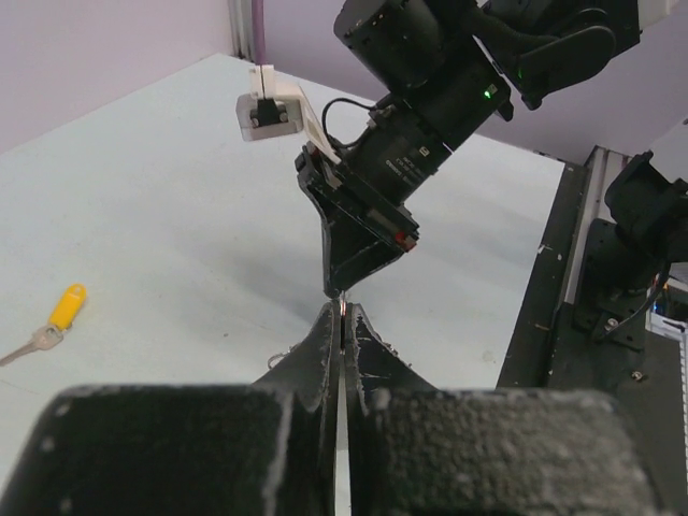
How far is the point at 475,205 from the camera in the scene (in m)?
0.579

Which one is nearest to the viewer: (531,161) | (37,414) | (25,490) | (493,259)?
(25,490)

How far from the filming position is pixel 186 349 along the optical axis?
39.4cm

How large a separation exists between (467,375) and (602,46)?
286mm

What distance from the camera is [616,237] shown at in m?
0.452

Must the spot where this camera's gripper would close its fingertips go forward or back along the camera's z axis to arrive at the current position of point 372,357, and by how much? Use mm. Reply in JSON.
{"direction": "back", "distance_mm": 54}

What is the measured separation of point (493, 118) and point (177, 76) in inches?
23.00

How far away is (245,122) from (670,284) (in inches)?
20.76

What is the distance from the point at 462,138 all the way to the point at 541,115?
0.522m

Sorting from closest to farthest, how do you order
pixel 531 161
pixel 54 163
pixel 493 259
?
pixel 493 259 → pixel 54 163 → pixel 531 161

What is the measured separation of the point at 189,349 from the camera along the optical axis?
39.4 cm

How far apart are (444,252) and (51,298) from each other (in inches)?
17.00

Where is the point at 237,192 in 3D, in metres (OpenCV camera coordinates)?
(-0.147, -0.091, 0.559)

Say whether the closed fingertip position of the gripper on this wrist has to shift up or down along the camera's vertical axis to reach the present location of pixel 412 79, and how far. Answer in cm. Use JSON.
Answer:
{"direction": "up", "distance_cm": 12.7}

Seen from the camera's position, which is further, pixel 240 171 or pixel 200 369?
pixel 240 171

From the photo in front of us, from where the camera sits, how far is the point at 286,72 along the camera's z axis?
2.997 feet

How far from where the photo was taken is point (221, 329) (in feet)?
1.355

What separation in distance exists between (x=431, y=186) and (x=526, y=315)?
23.0 cm

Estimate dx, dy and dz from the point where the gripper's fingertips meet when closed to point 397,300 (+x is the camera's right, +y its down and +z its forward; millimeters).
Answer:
(55, 25, 306)

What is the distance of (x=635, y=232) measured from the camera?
405 mm

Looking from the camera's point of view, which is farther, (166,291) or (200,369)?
(166,291)

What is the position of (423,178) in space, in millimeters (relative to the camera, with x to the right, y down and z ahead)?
(54, -58, 299)

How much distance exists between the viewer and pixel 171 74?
2.553ft

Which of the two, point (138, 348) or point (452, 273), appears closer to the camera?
point (138, 348)

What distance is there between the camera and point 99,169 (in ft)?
1.866

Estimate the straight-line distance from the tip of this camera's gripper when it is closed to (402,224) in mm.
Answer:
167

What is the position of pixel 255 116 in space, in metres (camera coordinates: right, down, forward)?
(-0.058, -0.091, 0.263)
